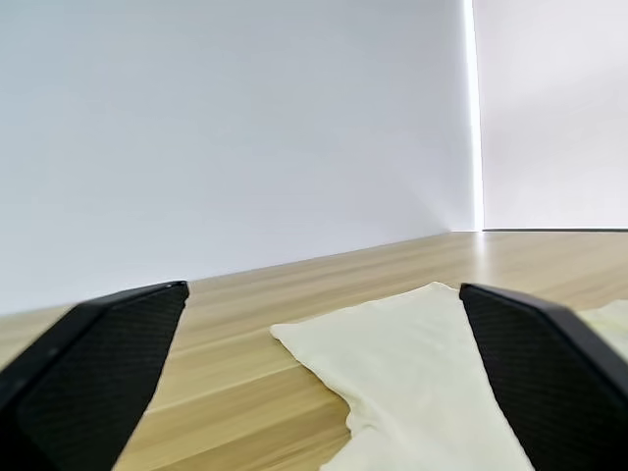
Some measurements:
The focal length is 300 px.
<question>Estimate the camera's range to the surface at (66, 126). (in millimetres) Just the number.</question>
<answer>560</answer>
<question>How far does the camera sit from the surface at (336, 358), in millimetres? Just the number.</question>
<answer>309</answer>
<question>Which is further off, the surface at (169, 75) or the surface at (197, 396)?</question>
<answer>surface at (169, 75)</answer>
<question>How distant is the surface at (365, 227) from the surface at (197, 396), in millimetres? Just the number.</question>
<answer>634</answer>
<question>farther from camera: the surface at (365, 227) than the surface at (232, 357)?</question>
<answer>yes</answer>
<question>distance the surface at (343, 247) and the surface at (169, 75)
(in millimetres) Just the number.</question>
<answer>549</answer>
